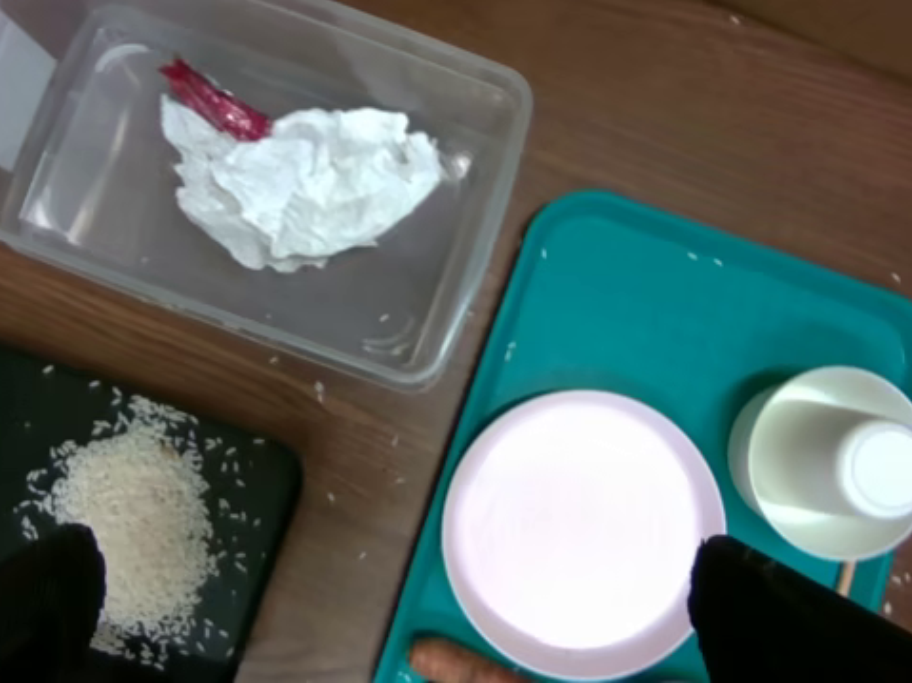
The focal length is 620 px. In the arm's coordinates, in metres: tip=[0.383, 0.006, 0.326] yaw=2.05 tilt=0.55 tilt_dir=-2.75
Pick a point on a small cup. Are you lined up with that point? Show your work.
Small cup: pixel (831, 453)
Spot straight below the gripper: (373, 436)
Error right in the picture ≈ 0.257 m
Error up in the picture ≈ -0.004 m
Picture right, in the arm's axes = (cos(yaw), sin(yaw)) = (cos(2.05), sin(2.05)) = (-0.461, 0.887)
Picture up, in the arm's axes = (-sin(yaw), cos(yaw)) = (-0.887, -0.461)
Move = error right × picture right + error up × picture up = 0.257 × (-0.461, 0.887) + (-0.004) × (-0.887, -0.461) = (-0.115, 0.230) m
Goal = tip + move = (0.383, 0.006) + (-0.115, 0.230) = (0.268, 0.236) m
Length of the move = √((-0.115)² + 0.230²) = 0.257 m
Lined up (within 0.02 m)? 0.257 ≥ 0.02, so no
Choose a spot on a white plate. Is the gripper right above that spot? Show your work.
White plate: pixel (581, 508)
Spot straight below the gripper: (373, 436)
Error right in the picture ≈ 0.142 m
Error up in the picture ≈ -0.048 m
Picture right, in the arm's axes = (cos(yaw), sin(yaw)) = (cos(2.05), sin(2.05)) = (-0.461, 0.887)
Picture up, in the arm's axes = (-sin(yaw), cos(yaw)) = (-0.887, -0.461)
Move = error right × picture right + error up × picture up = 0.142 × (-0.461, 0.887) + (-0.048) × (-0.887, -0.461) = (-0.023, 0.148) m
Goal = tip + move = (0.383, 0.006) + (-0.023, 0.148) = (0.360, 0.154) m
Length of the move = √((-0.023)² + 0.148²) = 0.150 m
Lined up (within 0.02 m)? 0.150 ≥ 0.02, so no
